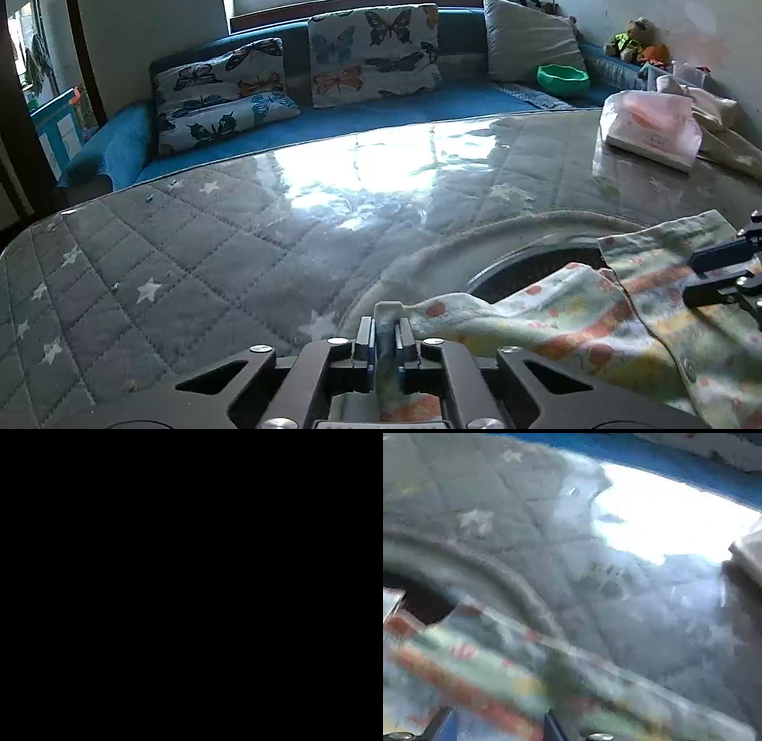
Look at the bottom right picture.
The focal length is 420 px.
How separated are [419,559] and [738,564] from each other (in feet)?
0.718

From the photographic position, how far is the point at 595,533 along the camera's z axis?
28.8cm

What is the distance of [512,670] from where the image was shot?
188mm

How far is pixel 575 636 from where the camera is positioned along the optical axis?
0.212 metres

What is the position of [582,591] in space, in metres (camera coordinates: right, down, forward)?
(0.006, 0.002, 0.239)

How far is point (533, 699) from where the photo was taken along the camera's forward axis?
0.178 metres

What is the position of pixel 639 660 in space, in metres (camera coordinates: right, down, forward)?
(0.034, 0.036, 0.205)

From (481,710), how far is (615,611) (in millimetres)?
95

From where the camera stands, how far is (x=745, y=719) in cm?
18.6

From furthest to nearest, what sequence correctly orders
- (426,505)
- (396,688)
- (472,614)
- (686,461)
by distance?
(686,461)
(426,505)
(472,614)
(396,688)

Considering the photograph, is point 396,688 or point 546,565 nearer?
point 396,688

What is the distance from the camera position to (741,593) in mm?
261

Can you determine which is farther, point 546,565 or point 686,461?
point 686,461

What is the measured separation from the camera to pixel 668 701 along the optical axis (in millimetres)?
187

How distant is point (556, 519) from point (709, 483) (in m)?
1.083

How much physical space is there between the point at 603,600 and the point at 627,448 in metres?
1.223

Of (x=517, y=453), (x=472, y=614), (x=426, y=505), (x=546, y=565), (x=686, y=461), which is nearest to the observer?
(x=472, y=614)

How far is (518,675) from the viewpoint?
0.612 ft

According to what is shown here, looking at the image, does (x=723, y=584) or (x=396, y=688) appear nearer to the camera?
(x=396, y=688)

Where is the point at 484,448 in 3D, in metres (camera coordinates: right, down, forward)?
(-0.081, -0.136, 0.382)

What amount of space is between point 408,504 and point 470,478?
0.208ft

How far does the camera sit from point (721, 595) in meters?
0.256

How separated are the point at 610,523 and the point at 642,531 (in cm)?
2.3
